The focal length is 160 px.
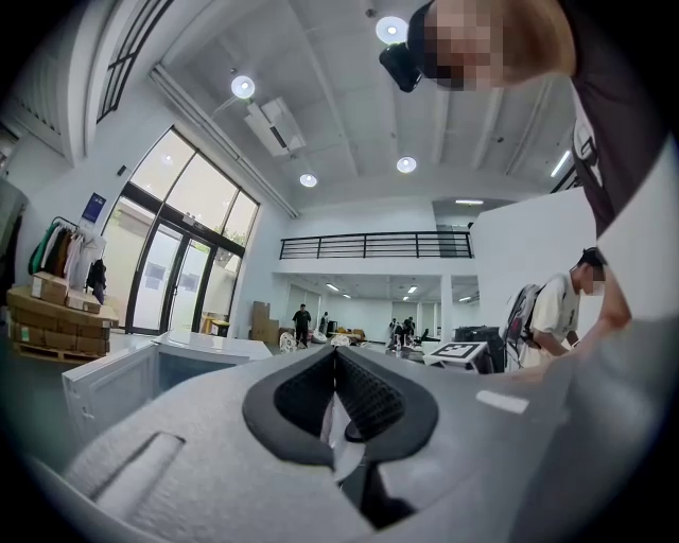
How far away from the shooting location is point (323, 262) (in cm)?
466.0

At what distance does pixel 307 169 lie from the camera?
4.621 m

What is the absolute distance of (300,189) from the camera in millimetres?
5457

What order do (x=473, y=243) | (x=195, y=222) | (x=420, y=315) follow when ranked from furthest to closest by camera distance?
(x=420, y=315) > (x=473, y=243) > (x=195, y=222)

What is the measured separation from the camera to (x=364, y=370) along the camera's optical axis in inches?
2.98

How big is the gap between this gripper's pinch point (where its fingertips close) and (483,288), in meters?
4.430

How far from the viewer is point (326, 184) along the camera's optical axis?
5.198 metres

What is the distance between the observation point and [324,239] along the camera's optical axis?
4.886 metres

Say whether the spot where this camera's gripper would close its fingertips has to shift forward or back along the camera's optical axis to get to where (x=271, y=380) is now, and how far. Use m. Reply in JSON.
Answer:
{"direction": "back", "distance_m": 0.049}

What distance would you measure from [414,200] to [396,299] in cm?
369.6

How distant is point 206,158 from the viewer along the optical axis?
2877mm

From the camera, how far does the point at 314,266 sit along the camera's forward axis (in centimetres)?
470.5

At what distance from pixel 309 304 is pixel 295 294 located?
0.861 meters

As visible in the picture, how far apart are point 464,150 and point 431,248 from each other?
3.191 m

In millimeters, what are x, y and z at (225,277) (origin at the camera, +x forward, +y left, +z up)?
(3744, 2977, -185)

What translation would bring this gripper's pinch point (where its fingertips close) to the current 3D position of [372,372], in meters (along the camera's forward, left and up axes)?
(-0.039, -0.009, 0.002)

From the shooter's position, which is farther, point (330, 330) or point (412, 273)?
point (330, 330)

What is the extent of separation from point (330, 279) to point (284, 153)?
392.3 cm

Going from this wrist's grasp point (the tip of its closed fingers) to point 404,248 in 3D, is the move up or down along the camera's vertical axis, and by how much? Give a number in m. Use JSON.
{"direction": "up", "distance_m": 0.633}

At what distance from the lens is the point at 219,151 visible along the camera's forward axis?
9.656 ft

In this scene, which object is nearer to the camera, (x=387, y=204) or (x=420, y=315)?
(x=387, y=204)

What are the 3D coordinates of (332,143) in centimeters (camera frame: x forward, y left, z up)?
(376.8, 14.7, 352.0)

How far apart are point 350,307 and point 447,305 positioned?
12.692 ft

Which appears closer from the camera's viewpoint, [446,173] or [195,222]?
[195,222]

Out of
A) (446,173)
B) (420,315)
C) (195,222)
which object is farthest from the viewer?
(420,315)

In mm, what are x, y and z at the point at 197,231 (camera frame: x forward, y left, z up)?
(2973, 3246, 899)

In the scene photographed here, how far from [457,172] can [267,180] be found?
588.9cm
